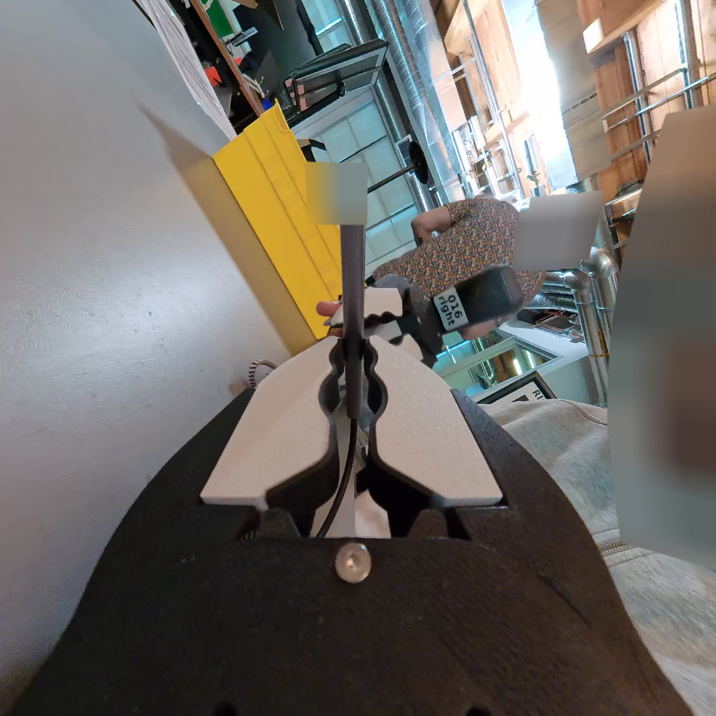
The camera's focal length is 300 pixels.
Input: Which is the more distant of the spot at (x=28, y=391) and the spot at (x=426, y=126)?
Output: The spot at (x=426, y=126).
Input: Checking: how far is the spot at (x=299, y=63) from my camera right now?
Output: 487 cm.
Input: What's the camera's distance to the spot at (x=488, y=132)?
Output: 384 cm.
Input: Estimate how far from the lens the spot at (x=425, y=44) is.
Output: 378 cm.
